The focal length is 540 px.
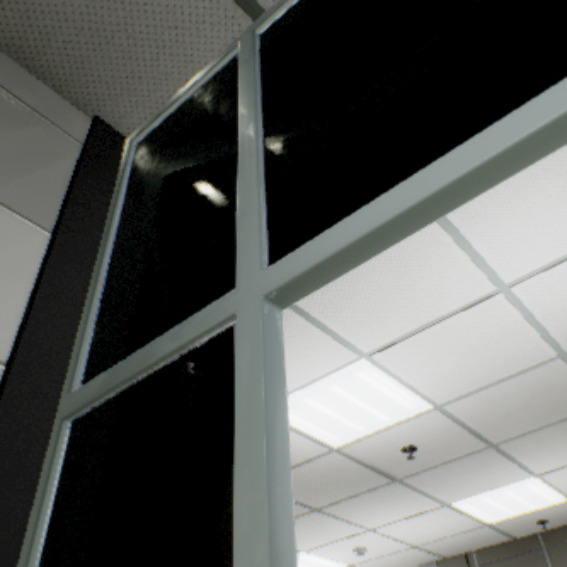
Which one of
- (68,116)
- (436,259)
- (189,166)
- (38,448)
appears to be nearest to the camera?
(38,448)

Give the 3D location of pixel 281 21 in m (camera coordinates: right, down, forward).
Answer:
(0.00, -0.92, 1.87)

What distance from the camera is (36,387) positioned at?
1.46m

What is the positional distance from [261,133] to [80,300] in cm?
76

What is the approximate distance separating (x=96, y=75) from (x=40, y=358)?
117 cm

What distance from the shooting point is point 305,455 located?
4.78 m

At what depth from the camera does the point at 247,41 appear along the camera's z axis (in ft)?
6.27

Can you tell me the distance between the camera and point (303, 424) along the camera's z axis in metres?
4.36

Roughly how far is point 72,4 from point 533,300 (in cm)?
289

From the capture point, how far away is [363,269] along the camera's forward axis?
3.01 m

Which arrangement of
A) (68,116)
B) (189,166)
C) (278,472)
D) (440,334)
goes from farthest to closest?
(440,334), (68,116), (189,166), (278,472)

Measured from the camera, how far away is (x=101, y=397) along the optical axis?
1.37 metres

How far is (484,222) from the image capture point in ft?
9.14

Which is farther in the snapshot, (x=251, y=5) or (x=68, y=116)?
(x=68, y=116)

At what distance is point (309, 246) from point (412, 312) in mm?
2378

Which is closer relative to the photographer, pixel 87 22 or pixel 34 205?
pixel 34 205

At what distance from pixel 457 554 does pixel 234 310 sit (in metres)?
7.53

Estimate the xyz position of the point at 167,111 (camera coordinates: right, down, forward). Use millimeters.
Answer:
(-462, -692, 2163)

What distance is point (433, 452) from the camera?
488 centimetres

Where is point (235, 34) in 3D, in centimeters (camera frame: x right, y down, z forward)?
(-18, -93, 199)

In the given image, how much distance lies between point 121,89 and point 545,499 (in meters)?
6.06

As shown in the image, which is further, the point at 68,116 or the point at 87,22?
the point at 68,116

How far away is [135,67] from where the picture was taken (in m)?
2.07
